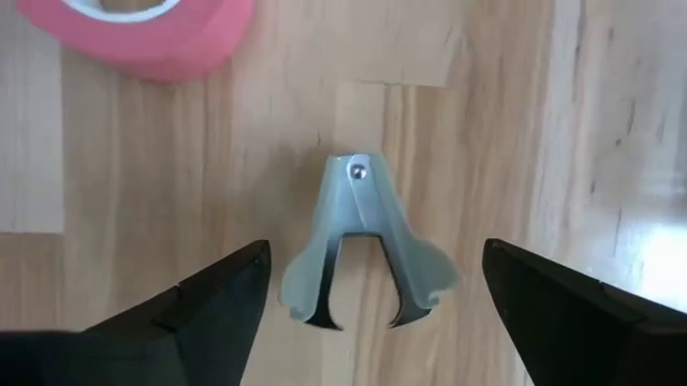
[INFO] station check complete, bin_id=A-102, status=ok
Estimate, in the real 3D scene, the distance from the pale grey staple remover near 361,208 to the pink tape roll near 145,26. Measure in cm.
Answer: Approximately 7.8 centimetres.
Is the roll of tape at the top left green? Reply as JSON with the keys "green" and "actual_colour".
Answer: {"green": false, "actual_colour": "pink"}
Could you estimate how far the pink tape roll near 145,26 is from the camera in cm?
Answer: About 9.1 centimetres from the camera.
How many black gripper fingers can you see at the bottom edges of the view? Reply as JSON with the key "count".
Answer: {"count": 2}
For this image, determine the depth of the pale grey staple remover near 361,208. Measure in cm.
Answer: The pale grey staple remover near 361,208 sits about 11.1 centimetres away.
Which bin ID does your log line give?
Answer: Bin A-102
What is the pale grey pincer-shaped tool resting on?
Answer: It is resting on a wooden surface.
